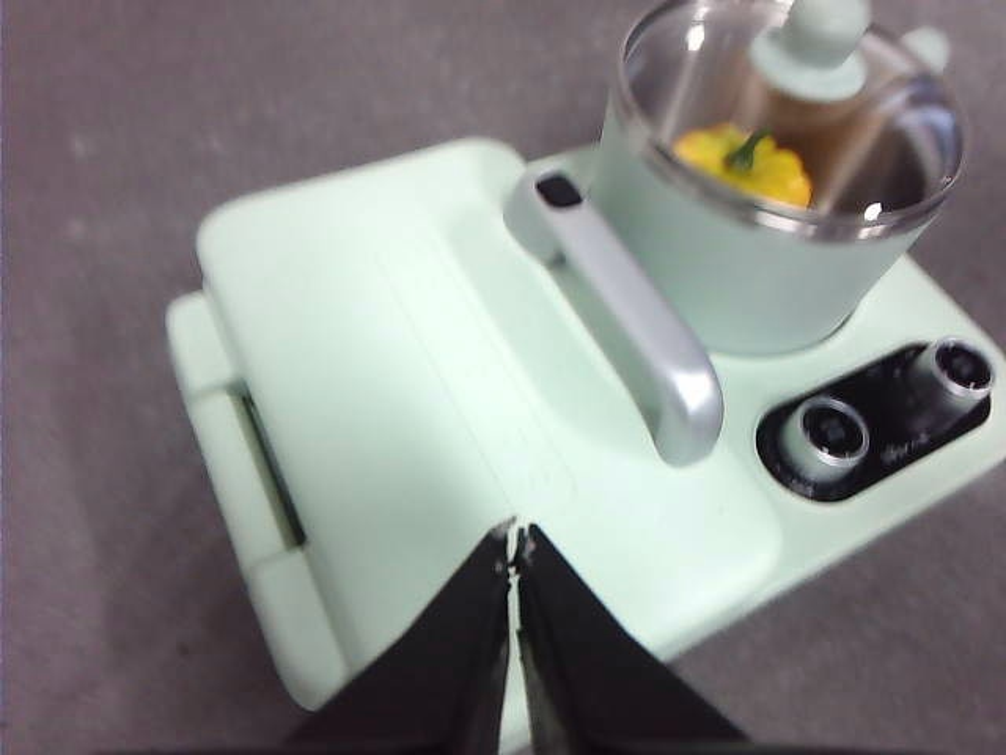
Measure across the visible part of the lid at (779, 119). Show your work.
True size ~ 15.6 cm
Opposite edges: (621, 119), (959, 119)
Size in the image = 959 - 621 = 338 px
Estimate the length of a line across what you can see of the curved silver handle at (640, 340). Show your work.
True size ~ 13.6 cm
Opposite edges: (528, 173), (712, 446)
Size in the image = sqrt((712 - 528)**2 + (446 - 173)**2) = 329 px
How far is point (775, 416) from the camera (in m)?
0.331
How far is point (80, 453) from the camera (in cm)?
35.0
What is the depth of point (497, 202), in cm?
34.8
